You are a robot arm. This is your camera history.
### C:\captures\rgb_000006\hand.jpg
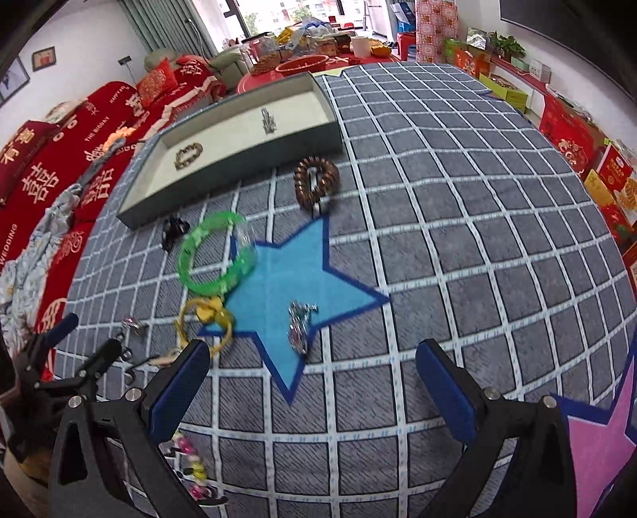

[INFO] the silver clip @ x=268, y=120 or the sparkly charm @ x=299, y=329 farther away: the silver clip
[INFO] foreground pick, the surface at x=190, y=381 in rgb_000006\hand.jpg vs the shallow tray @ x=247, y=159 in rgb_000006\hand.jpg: the surface at x=190, y=381 in rgb_000006\hand.jpg
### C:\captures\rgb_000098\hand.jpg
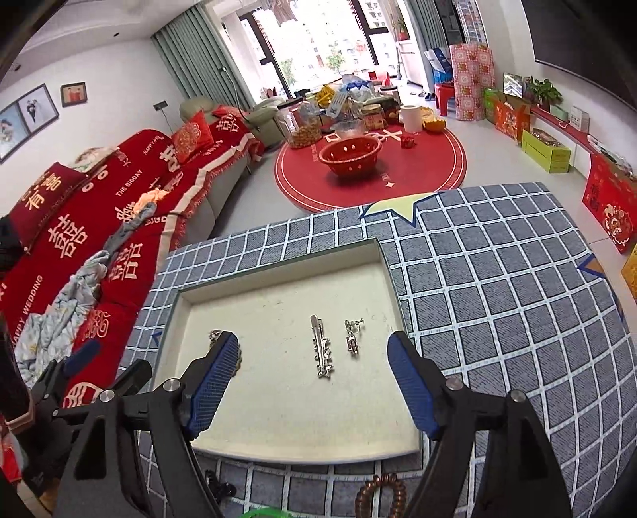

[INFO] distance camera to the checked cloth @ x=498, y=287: 8 inches
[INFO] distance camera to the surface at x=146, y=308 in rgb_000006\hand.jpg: 8 inches
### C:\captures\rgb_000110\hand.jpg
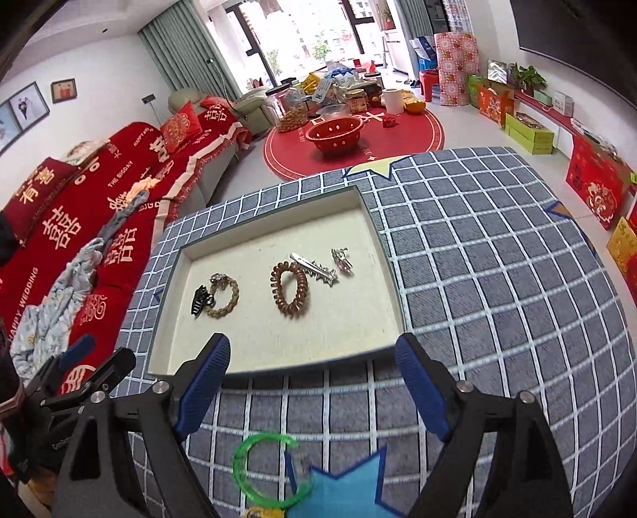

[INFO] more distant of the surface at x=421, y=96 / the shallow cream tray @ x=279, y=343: the surface at x=421, y=96
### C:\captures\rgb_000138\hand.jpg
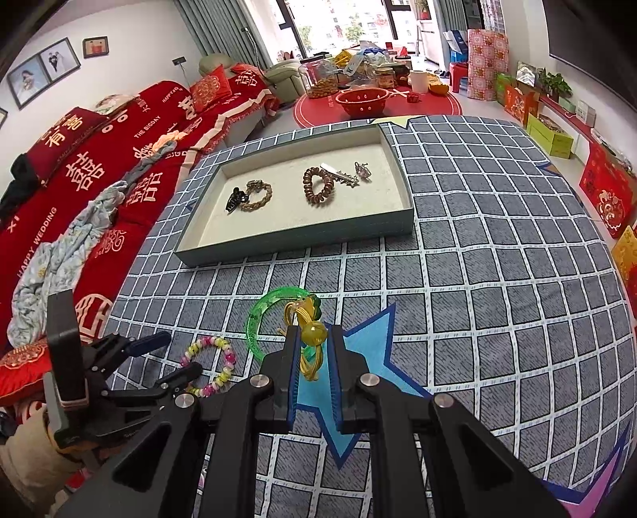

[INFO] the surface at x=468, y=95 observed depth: 61 inches
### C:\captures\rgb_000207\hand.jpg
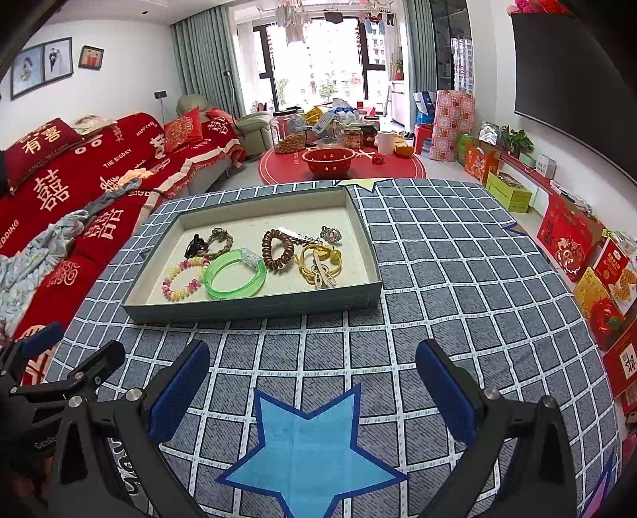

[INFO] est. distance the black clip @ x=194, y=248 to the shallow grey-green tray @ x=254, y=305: 6 inches
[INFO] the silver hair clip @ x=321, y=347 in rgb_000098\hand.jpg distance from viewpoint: 9 inches
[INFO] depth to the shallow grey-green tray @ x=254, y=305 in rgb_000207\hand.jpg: 9 inches
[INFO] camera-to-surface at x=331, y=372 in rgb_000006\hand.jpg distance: 5 inches
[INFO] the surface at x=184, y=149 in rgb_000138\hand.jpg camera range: 42 inches
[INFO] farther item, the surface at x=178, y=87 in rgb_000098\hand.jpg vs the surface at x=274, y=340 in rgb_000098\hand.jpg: the surface at x=178, y=87 in rgb_000098\hand.jpg
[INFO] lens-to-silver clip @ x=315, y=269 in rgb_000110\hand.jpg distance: 11 inches
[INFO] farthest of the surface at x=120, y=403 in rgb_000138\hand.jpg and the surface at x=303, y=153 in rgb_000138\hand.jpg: the surface at x=303, y=153 in rgb_000138\hand.jpg
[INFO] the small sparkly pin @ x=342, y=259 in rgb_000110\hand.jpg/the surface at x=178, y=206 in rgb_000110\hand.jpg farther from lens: the surface at x=178, y=206 in rgb_000110\hand.jpg
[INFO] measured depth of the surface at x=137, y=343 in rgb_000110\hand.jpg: 13 inches
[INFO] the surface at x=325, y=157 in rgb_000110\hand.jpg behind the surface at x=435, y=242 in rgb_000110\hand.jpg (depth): 17 inches
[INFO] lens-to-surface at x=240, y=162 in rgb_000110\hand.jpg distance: 81 inches
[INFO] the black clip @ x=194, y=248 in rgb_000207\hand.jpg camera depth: 13 inches
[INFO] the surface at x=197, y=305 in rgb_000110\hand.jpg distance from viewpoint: 12 inches
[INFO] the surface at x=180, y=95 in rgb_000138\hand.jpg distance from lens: 61 inches
